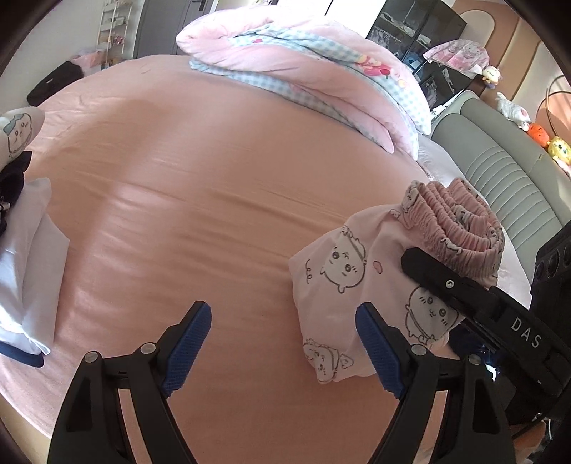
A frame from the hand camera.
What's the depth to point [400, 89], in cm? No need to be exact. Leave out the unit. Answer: 51
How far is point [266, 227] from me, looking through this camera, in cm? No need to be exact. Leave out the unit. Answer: 24
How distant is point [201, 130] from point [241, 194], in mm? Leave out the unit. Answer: 180
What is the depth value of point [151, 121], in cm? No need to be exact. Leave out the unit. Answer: 30
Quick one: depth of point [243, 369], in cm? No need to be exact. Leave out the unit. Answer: 15
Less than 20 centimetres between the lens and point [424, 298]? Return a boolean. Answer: True
